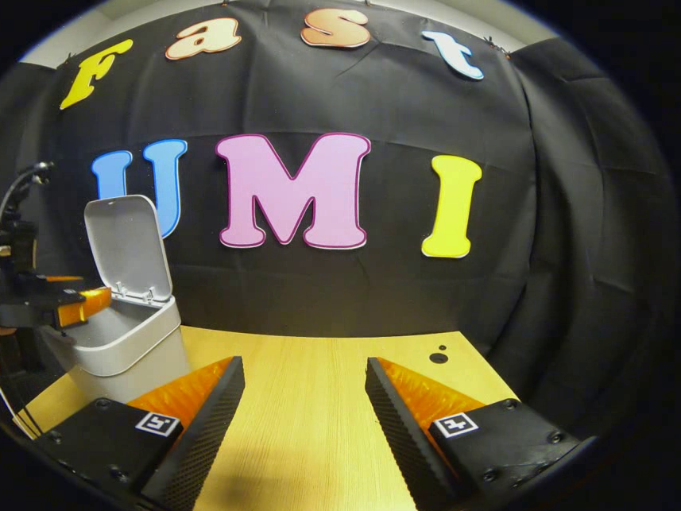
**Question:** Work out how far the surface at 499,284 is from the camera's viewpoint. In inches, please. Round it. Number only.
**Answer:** 31

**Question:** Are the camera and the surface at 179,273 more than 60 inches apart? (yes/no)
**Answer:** no

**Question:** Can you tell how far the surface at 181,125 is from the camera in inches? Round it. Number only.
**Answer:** 20

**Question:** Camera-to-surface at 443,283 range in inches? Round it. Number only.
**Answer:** 29

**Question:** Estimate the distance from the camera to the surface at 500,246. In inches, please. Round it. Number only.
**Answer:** 29

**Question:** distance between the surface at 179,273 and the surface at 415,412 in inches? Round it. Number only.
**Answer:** 29

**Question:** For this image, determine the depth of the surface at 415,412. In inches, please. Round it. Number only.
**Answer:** 3

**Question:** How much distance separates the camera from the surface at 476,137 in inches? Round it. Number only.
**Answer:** 24

